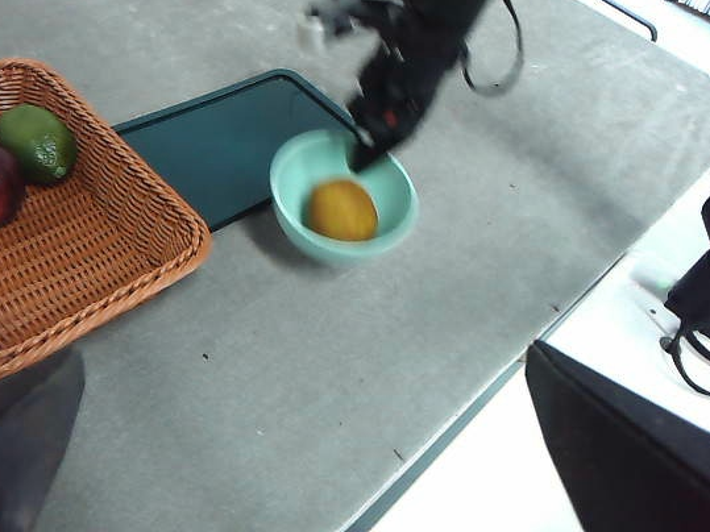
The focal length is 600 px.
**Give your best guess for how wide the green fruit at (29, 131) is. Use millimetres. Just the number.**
46

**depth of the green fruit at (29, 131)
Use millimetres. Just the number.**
498

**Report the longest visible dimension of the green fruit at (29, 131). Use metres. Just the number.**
0.072

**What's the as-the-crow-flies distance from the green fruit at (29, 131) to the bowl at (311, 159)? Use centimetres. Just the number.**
23.8

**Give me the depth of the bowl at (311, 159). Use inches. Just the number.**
21.1

